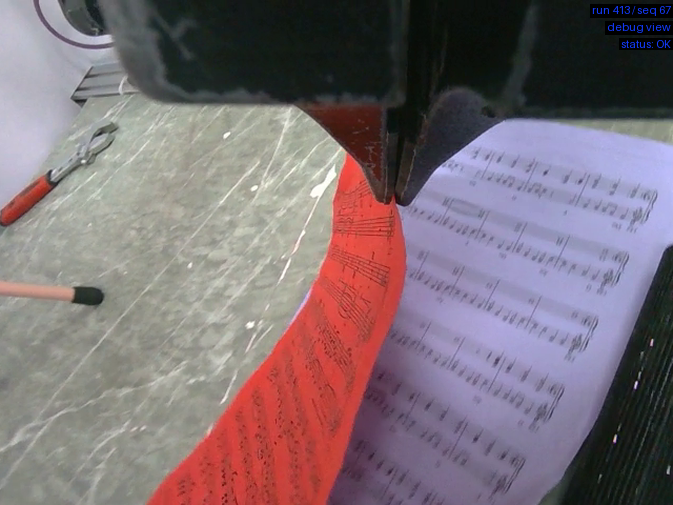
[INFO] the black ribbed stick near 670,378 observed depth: 7.0 in
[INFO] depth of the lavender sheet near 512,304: 10.4 in
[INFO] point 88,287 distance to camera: 19.4 in
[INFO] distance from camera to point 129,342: 17.2 in
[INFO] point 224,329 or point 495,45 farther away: Point 224,329
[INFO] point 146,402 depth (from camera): 15.3 in
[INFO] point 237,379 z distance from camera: 13.7 in
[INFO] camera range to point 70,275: 21.8 in
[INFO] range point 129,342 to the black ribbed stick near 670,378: 16.6 in
